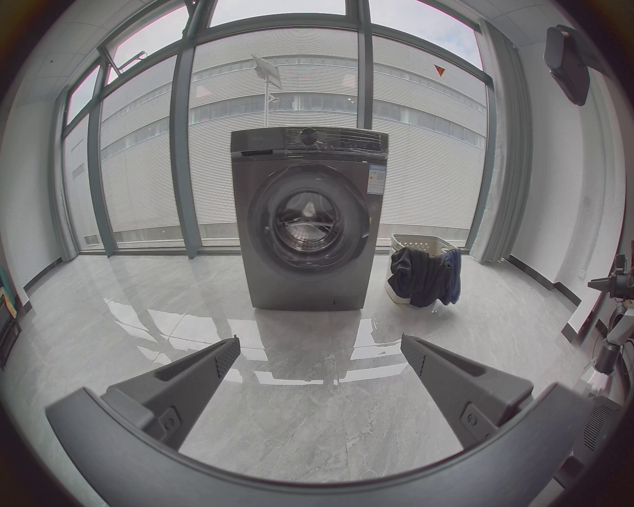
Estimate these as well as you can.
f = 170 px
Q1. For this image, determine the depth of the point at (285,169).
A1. 573 mm.

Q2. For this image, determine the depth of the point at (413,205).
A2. 1436 mm.

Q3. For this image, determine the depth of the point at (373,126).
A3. 1135 mm.

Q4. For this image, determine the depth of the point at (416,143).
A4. 1194 mm.

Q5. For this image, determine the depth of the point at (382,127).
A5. 1142 mm.

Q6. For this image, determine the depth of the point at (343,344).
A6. 689 mm.

